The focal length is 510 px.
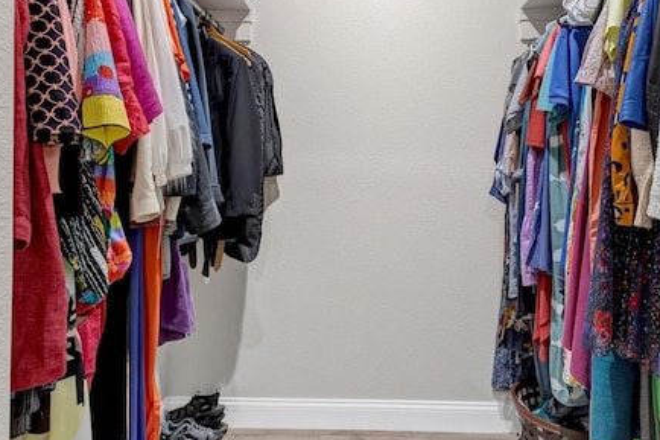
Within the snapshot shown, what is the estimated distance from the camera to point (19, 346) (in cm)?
73

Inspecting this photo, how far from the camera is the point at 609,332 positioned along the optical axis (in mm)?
997

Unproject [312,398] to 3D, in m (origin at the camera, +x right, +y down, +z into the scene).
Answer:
(-0.06, 0.71, 2.12)

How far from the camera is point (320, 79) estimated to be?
2054mm

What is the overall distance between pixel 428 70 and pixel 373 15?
1.02 feet

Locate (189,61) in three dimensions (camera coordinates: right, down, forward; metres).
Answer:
(-0.36, -0.41, 1.33)

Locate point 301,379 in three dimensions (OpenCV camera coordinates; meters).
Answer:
(-0.11, 0.64, 2.13)

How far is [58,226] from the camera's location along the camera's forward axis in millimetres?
830

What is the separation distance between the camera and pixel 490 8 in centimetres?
197

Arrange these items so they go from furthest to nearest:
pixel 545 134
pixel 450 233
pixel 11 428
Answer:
1. pixel 450 233
2. pixel 545 134
3. pixel 11 428

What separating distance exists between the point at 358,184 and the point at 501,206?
1.91ft

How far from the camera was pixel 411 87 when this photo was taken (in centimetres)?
202

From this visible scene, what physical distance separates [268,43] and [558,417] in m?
1.72

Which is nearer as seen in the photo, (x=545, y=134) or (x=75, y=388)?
(x=75, y=388)

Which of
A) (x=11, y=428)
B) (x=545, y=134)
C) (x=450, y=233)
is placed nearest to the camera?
(x=11, y=428)

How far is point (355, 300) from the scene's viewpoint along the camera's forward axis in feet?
6.91

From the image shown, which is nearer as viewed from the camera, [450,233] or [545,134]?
[545,134]

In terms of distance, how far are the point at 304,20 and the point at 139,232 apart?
1.25m

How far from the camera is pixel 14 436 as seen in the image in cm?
78

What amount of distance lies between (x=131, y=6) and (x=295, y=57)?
1055 millimetres

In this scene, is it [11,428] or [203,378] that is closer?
[11,428]

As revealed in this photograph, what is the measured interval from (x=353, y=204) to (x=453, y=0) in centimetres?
91

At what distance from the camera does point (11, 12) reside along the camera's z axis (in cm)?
58
